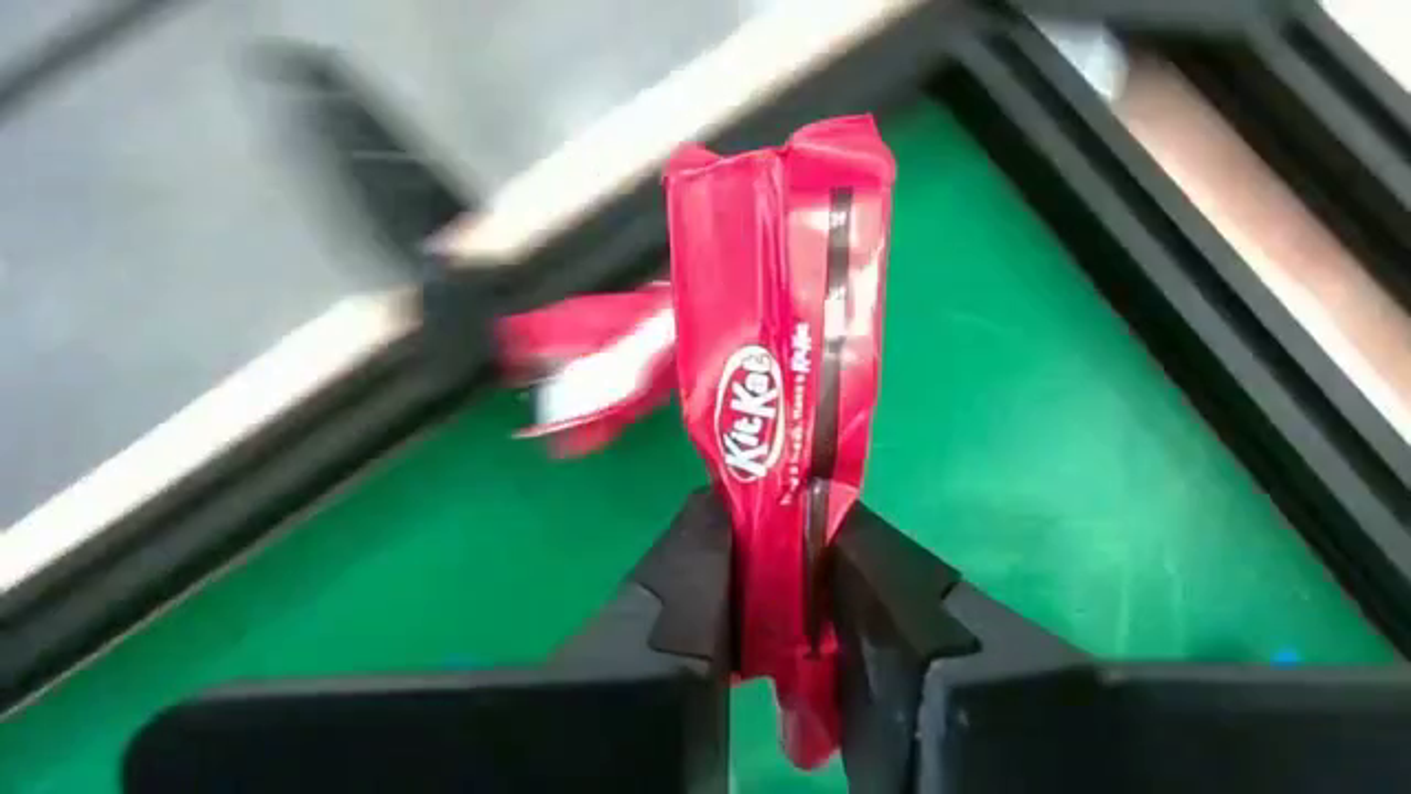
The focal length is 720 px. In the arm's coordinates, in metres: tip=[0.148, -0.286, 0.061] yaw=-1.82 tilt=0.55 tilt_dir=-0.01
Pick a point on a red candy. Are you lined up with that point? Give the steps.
Red candy: at (788, 420)
Where the gripper would land: (801, 522)
Offset right in the image ≈ 0.001 m
Offset up in the image ≈ 0.011 m
Image right, in the arm's axes = (cos(yaw), sin(yaw)) = (cos(-1.82), sin(-1.82)) = (-0.247, -0.969)
Image up, in the arm's axes = (-sin(yaw), cos(yaw)) = (0.969, -0.247)
Move = offset right · image right + offset up · image up = 0.001 · (-0.247, -0.969) + 0.011 · (0.969, -0.247) = (0.010, -0.004) m
New position = tip + move = (0.148, -0.286) + (0.010, -0.004) = (0.158, -0.290) m
Distance to move = √(0.010² + (-0.004)²) = 0.011 m
Lined up (within 0.02 m)? 0.011 < 0.02, so yes
